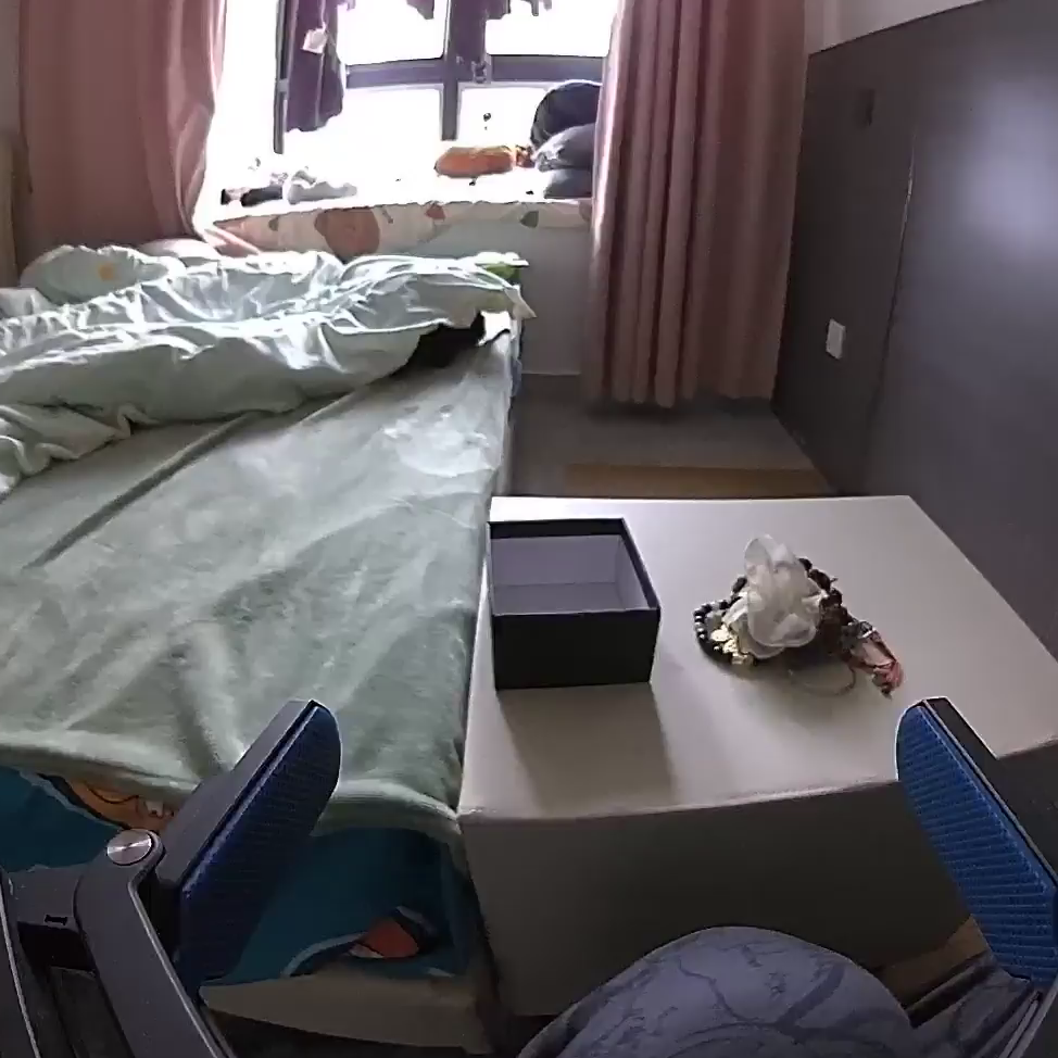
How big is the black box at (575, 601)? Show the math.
Real span ≈ 11.3 cm
Opposite edges: (489, 605), (656, 599)
Span in pixels = sqrt((656 - 489)^2 + (605 - 599)^2) = 167 px
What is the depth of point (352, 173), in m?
2.21
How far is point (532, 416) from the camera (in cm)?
202.5
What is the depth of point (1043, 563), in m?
0.87
